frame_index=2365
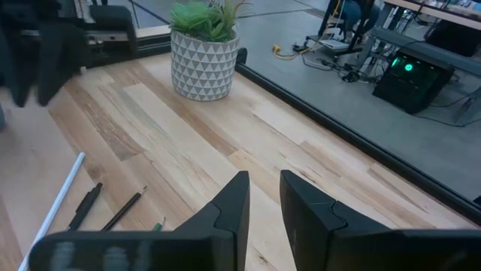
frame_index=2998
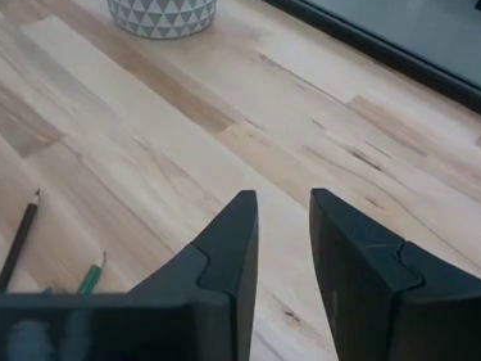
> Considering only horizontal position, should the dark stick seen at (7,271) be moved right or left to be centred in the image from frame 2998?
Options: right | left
right
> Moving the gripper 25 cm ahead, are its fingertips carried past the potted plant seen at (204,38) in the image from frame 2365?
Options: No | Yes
No
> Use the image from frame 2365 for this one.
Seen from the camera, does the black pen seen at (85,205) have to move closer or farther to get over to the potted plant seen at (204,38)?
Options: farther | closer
farther
